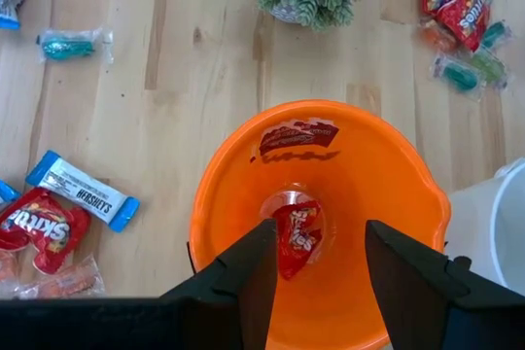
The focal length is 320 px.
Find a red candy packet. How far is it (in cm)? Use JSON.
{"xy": [35, 223], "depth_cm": 26.2}
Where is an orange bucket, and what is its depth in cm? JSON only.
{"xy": [364, 174], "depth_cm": 27.1}
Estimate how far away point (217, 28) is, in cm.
34.8
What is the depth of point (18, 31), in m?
0.309
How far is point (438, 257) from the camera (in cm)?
7.6
